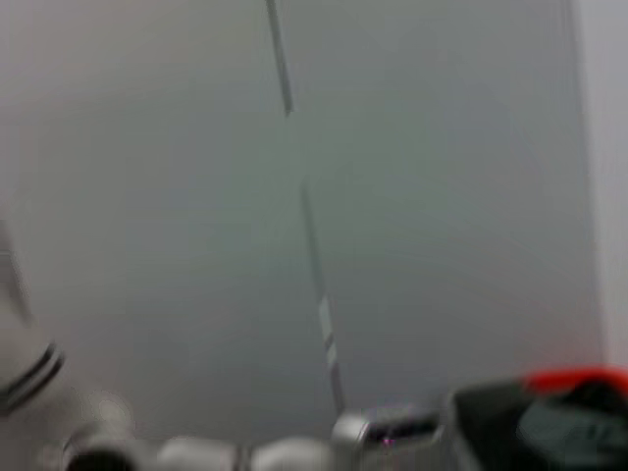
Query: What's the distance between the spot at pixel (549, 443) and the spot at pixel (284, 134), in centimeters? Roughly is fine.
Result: Going straight from the spot at pixel (549, 443) to the spot at pixel (284, 134) covers 50 centimeters.
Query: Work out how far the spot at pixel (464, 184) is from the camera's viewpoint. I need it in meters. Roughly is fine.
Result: From the lens, the spot at pixel (464, 184) is about 0.82 meters away.
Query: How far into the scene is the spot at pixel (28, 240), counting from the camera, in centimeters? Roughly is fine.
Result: The spot at pixel (28, 240) lies at roughly 79 centimeters from the camera.
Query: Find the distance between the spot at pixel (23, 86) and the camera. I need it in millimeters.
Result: The estimated depth of the spot at pixel (23, 86) from the camera is 769 millimeters.
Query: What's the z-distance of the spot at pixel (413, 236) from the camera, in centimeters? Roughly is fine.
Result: The spot at pixel (413, 236) sits 82 centimeters from the camera.
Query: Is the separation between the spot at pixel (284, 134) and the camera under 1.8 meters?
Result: Yes.
